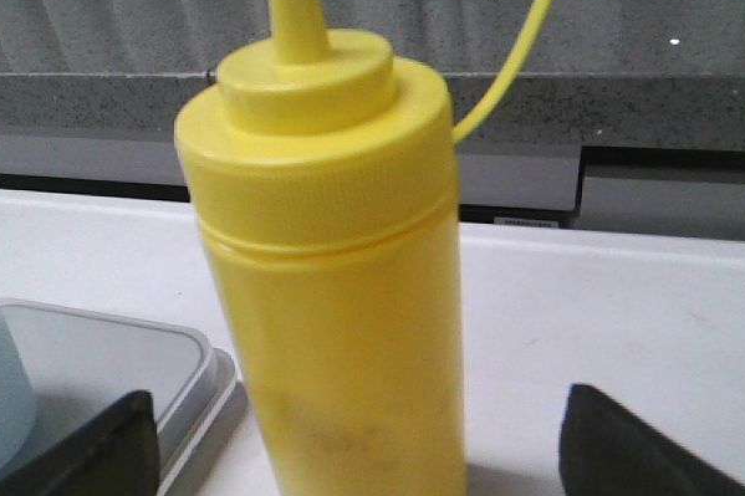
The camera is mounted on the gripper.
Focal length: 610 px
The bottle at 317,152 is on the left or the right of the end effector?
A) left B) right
A) left
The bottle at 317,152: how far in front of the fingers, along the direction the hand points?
1 centimetre.
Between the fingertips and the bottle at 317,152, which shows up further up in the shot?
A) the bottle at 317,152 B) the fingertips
A) the bottle at 317,152
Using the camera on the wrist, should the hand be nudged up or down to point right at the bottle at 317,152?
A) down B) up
B) up
